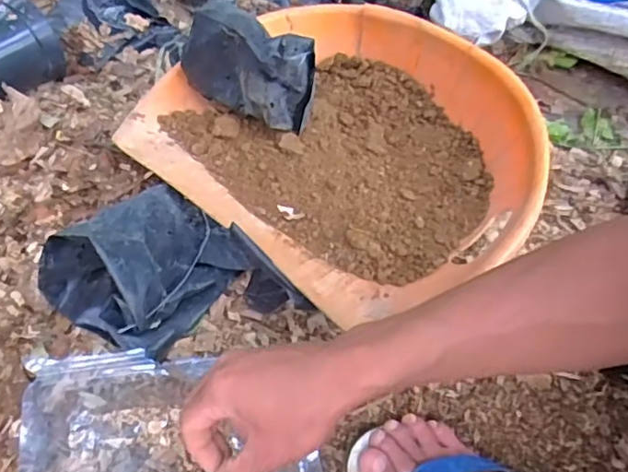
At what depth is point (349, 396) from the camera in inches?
15.88

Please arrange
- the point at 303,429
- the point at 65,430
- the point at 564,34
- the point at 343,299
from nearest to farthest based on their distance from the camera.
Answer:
1. the point at 303,429
2. the point at 65,430
3. the point at 343,299
4. the point at 564,34

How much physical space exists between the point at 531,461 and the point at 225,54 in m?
0.51

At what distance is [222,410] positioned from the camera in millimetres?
414

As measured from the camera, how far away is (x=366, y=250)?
614 mm

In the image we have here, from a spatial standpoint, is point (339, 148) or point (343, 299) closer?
point (343, 299)

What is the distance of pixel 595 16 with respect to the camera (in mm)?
835

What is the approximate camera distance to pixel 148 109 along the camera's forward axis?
2.255ft

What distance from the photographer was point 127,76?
863 mm

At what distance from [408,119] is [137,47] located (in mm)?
428

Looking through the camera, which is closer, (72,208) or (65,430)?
(65,430)

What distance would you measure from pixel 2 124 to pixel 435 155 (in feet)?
1.79

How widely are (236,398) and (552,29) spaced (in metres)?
0.76

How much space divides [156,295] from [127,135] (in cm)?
22.3

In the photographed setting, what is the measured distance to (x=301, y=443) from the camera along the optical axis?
15.89 inches

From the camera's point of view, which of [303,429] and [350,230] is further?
[350,230]

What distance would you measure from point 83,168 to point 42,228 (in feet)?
0.28

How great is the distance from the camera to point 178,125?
2.287 feet

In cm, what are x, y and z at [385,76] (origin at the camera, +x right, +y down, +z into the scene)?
(9.2, -20.9, 79.8)

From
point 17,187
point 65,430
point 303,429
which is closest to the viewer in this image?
point 303,429

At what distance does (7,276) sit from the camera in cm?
59.7

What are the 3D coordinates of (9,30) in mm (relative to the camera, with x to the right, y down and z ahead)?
(-401, -270, 749)

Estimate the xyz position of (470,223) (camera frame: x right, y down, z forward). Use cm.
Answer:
(16.5, -1.5, 67.2)
